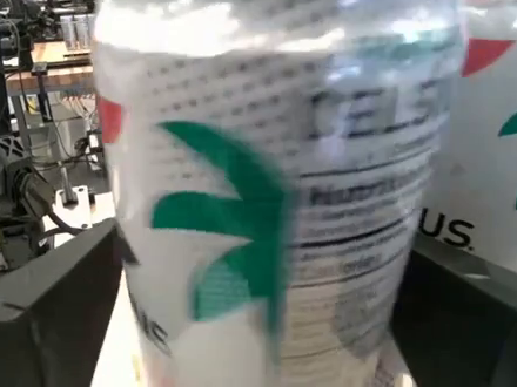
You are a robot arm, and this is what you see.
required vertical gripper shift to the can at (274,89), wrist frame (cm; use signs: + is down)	-4.8
